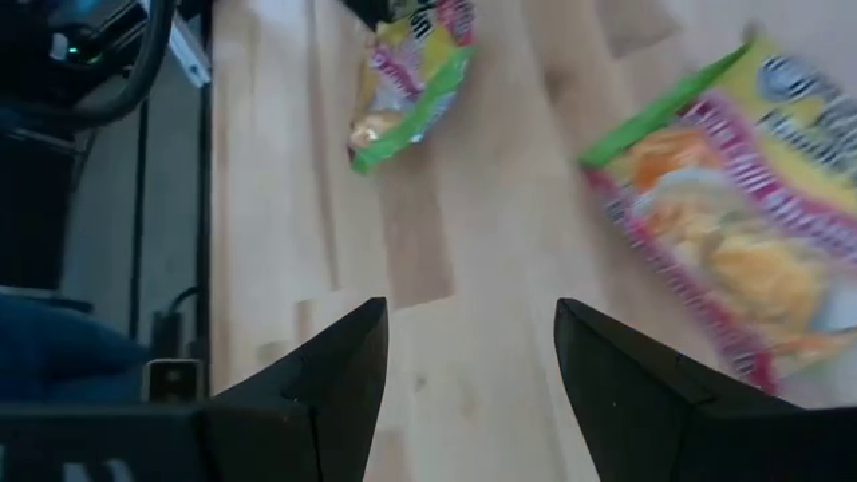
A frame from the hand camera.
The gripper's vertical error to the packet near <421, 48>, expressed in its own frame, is 0.073 meters up.
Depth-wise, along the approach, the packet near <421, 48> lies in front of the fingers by 0.176 meters.
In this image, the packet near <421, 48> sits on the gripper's left.
